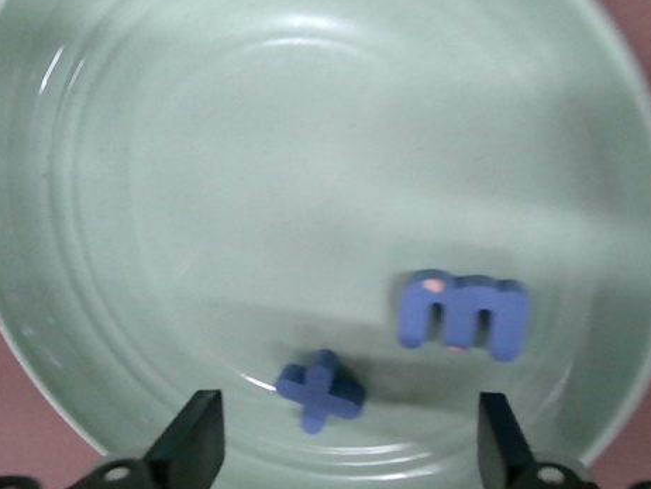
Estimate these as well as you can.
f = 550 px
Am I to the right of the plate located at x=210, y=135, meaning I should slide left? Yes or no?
Yes
